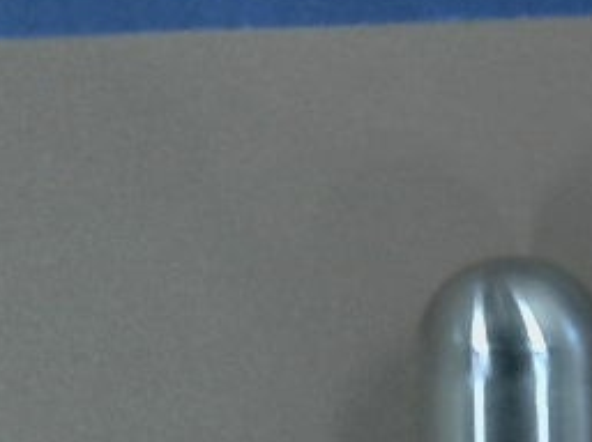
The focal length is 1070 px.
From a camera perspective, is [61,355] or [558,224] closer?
[558,224]

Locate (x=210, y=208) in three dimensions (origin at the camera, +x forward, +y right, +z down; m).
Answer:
(0.163, -0.012, -0.002)

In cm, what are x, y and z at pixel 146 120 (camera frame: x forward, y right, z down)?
(16.3, -2.2, -1.5)

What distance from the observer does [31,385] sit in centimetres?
17.4

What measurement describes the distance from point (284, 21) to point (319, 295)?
0.04 metres

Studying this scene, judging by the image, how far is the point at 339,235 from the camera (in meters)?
0.16

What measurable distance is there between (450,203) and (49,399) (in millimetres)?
69

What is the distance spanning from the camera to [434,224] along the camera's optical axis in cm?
15.6

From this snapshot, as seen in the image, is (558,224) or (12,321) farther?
(12,321)

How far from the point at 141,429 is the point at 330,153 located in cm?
5.2

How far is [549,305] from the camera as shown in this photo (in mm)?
143

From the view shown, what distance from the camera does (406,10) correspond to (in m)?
0.15

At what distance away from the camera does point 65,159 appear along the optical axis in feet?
0.55

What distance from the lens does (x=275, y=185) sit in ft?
0.53

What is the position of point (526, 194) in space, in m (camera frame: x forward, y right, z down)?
(0.152, 0.033, -0.004)

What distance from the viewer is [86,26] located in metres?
0.16

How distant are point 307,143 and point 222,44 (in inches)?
0.76

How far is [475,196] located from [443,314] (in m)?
0.02

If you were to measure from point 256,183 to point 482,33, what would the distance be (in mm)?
40

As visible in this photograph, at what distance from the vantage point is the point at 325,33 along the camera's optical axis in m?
0.15
